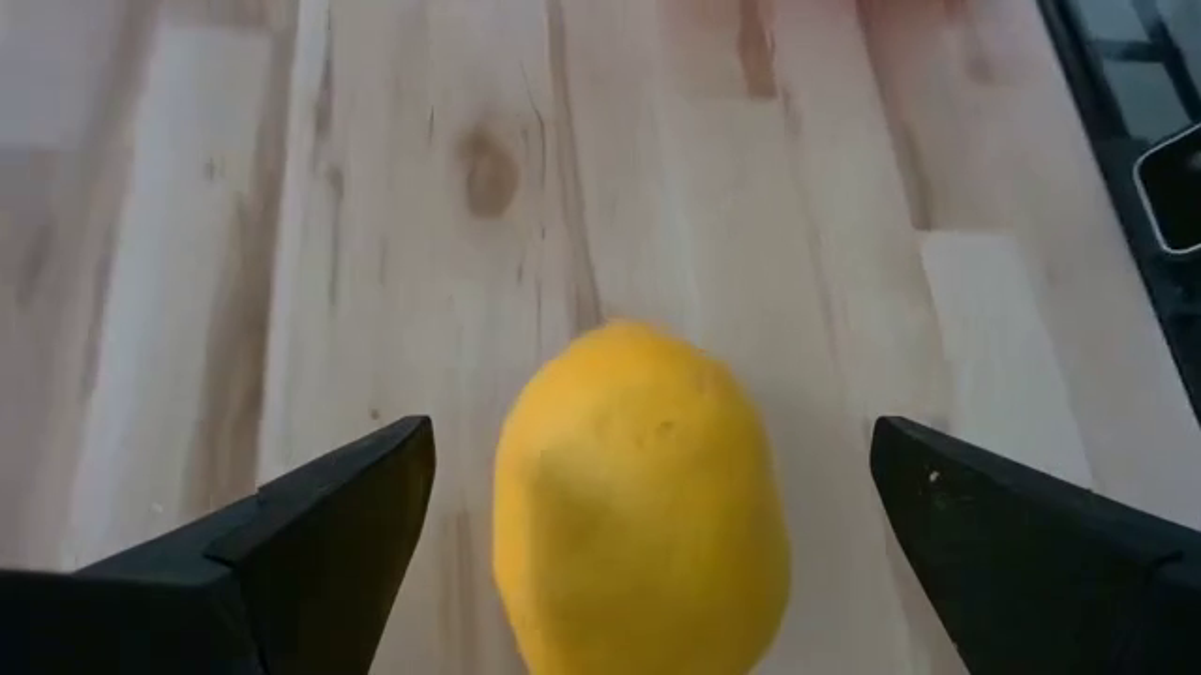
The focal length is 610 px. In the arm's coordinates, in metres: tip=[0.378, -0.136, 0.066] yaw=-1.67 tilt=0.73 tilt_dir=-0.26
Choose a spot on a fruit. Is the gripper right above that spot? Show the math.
Fruit: pixel (638, 495)
Going straight down, the gripper lands at: (648, 459)
Offset right in the image ≈ -0.002 m
Offset up in the image ≈ -0.006 m
Image right, in the arm's axes = (cos(yaw), sin(yaw)) = (cos(-1.67), sin(-1.67)) = (-0.099, -0.995)
Image up, in the arm's axes = (-sin(yaw), cos(yaw)) = (0.995, -0.099)
Move = offset right * image right + offset up * image up = -0.002 * (-0.099, -0.995) + (-0.006) * (0.995, -0.099) = (-0.006, 0.003) m
New position = tip + move = (0.378, -0.136) + (-0.006, 0.003) = (0.372, -0.133) m
Distance to move = sqrt((-0.006)^2 + 0.003^2) = 0.007 m
Lined up (within 0.02 m)? 0.007 < 0.02, so yes
